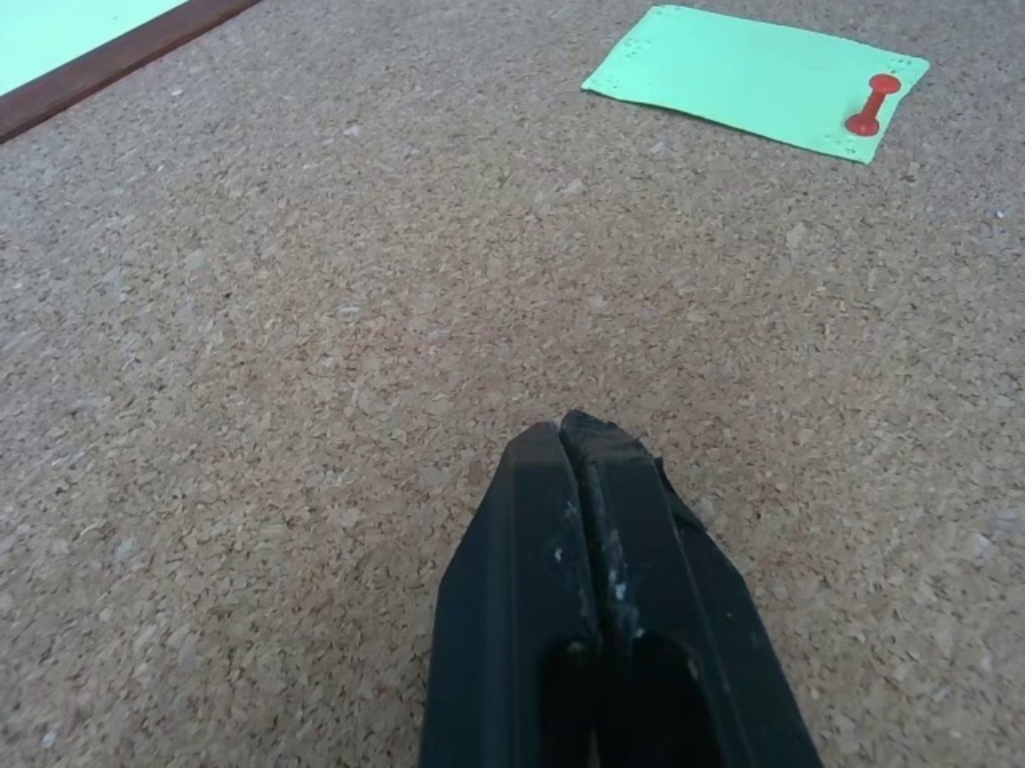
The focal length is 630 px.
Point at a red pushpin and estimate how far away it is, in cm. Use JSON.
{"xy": [870, 104], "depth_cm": 14.8}
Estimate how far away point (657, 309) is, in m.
0.122
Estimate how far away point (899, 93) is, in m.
0.158
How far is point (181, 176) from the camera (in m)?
0.151
